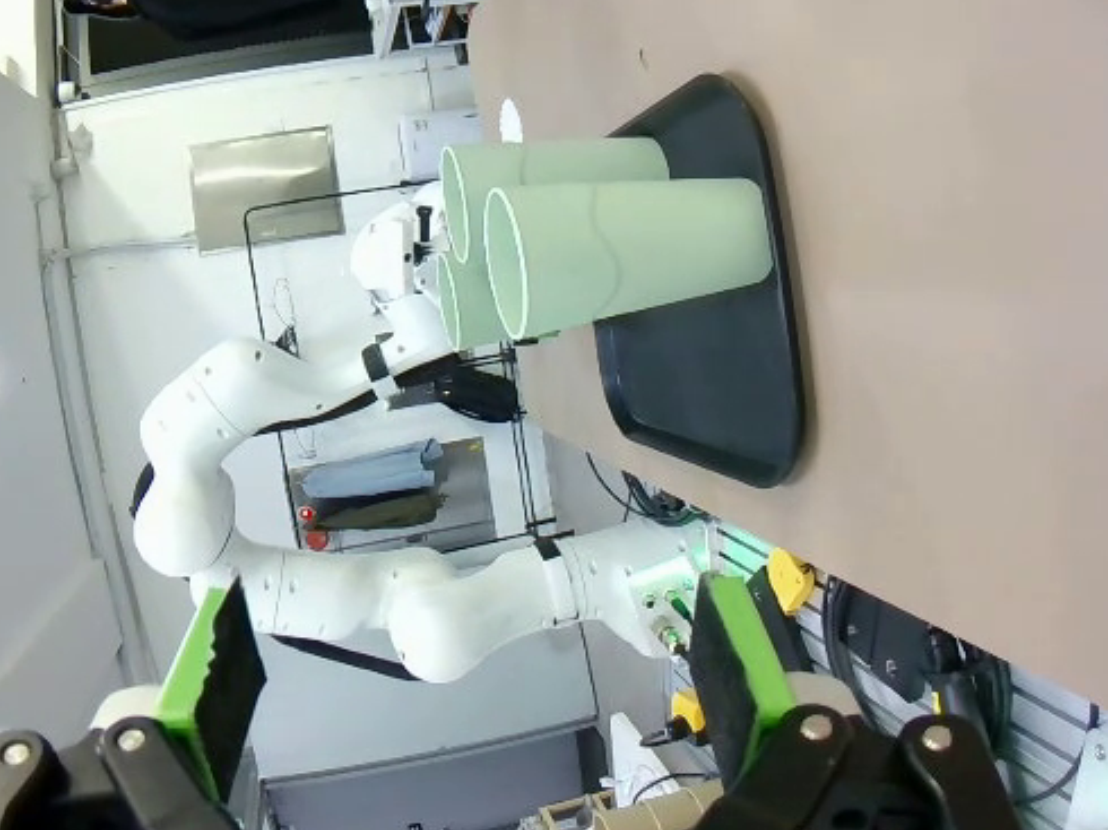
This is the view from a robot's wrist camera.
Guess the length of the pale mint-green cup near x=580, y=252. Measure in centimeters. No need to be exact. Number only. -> 17
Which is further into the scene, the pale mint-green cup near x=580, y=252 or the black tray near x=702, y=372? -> black tray
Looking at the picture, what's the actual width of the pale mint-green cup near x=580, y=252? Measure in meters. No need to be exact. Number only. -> 0.07
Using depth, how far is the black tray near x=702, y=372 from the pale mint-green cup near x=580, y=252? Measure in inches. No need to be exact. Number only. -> 8
